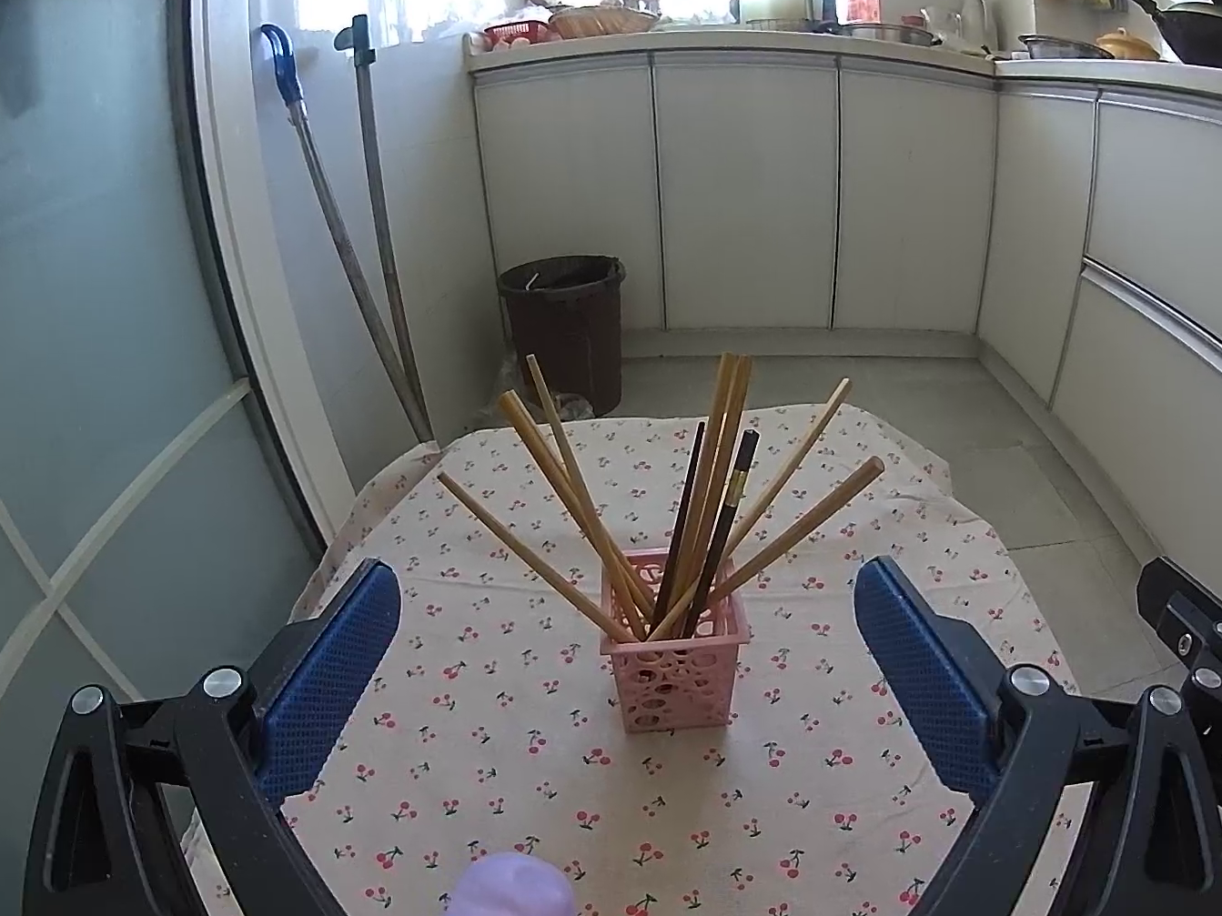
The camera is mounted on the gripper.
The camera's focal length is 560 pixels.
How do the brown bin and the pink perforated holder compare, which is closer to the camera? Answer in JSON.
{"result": "pink perforated holder"}
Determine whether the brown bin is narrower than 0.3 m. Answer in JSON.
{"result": true}
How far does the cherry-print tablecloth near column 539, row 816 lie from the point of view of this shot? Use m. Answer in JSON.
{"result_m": 0.267}
